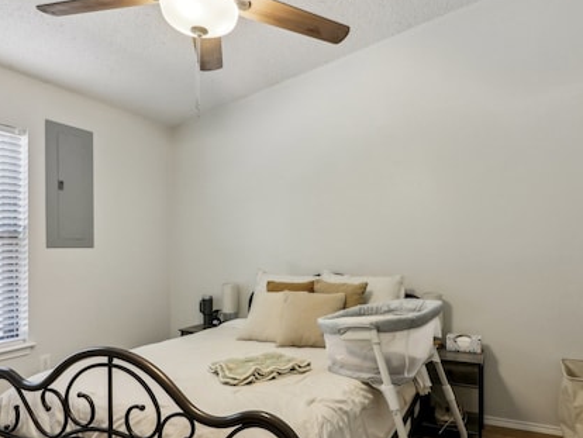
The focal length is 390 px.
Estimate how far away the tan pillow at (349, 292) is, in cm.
281.2
